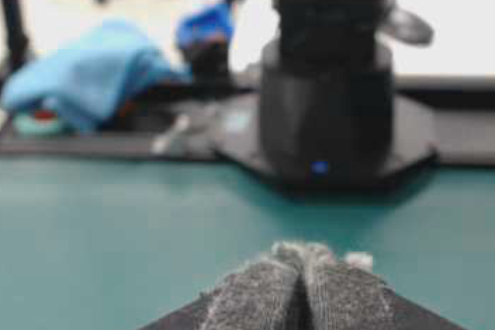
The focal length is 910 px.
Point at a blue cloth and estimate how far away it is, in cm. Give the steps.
Pixel: (85, 80)
Edges: (67, 46), (110, 118)
Size in the image = √((110 − 67)² + (118 − 46)²) = 84 px
True size ≈ 8.0 cm
Depth = focal length × true size ÷ size in the image = 910 × 8.0 ÷ 84 = 86.7 cm
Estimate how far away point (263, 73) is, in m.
0.76
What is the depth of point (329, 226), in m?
0.72
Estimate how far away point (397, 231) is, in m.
0.72
